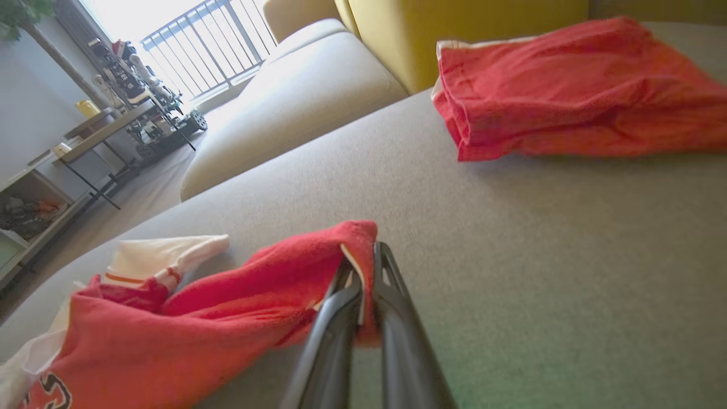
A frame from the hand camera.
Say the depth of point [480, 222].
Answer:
17.0 centimetres
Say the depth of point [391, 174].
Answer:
23.6 centimetres
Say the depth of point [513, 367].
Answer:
11.8 centimetres
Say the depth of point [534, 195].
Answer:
16.9 centimetres
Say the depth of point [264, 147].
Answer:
58.0 centimetres
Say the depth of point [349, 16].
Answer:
141.4 centimetres
